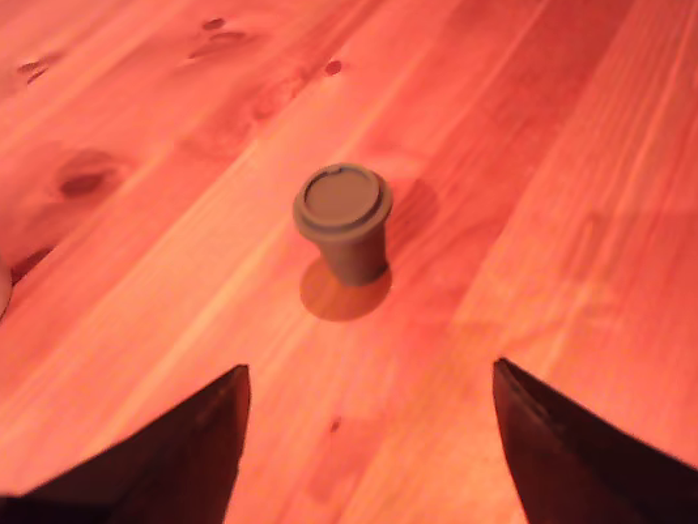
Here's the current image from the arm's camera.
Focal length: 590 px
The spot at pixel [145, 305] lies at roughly 247 mm from the camera.
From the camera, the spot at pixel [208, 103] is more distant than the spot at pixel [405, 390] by 129 mm.
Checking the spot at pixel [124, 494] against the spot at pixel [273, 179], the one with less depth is the spot at pixel [124, 494].
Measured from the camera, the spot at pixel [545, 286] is 218 mm away.
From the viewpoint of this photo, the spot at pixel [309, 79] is 329 mm away.
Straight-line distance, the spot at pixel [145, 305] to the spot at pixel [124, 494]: 178 mm.
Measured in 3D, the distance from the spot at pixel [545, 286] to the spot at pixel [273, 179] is 135 mm.
